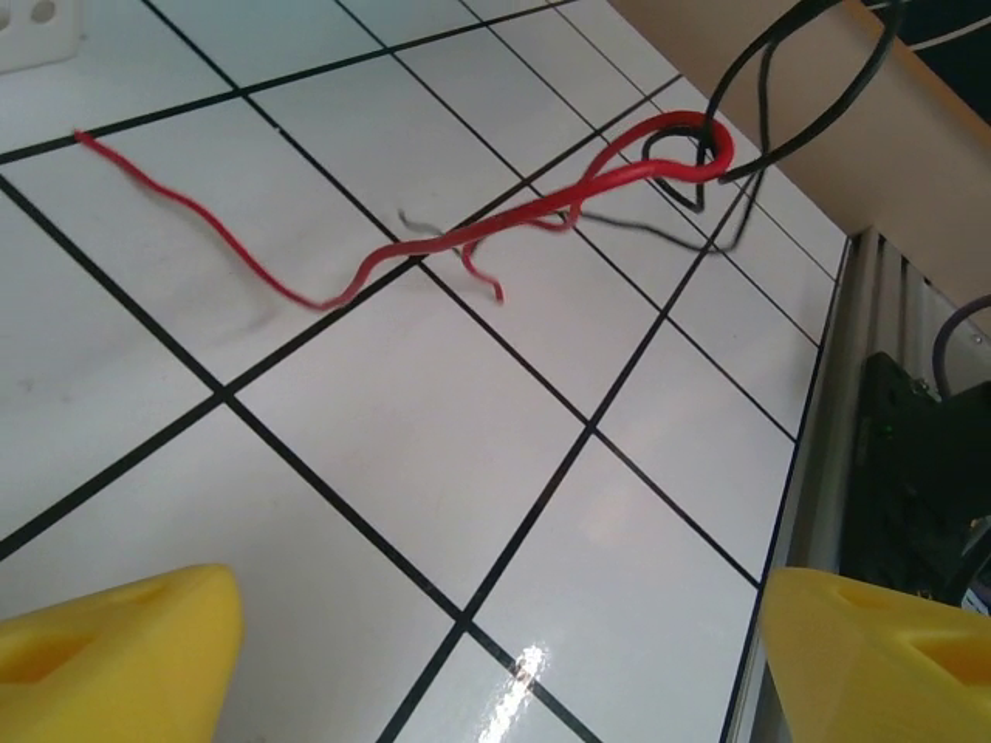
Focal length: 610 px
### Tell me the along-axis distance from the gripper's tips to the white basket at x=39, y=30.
The axial distance from the jaws to the white basket at x=39, y=30 is 0.156m.

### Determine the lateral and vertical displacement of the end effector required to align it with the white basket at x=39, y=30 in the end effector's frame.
To center the white basket at x=39, y=30 on the tool axis, the gripper moves 0.149m to the left and 0.085m up.

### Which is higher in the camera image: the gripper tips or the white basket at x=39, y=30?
The white basket at x=39, y=30 is higher in the camera image.

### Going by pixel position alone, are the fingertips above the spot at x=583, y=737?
Yes.

